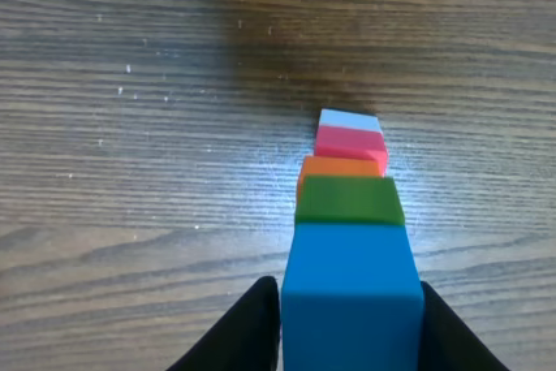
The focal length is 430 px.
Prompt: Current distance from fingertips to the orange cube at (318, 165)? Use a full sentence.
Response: From the end effector fingertips to the orange cube at (318, 165) it is 4.7 cm.

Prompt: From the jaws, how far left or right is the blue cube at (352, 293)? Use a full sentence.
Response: The left-right offset of the blue cube at (352, 293) with respect to the end effector is 0.2 cm to the right.

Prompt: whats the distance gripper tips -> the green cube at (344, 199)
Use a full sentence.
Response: The green cube at (344, 199) sits 2.5 cm from the gripper's fingertips.

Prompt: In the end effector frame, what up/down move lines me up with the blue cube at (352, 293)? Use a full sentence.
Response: To bring the jaws onto the blue cube at (352, 293) vertically in the wrist view, the gripper should travel 1.9 cm up.

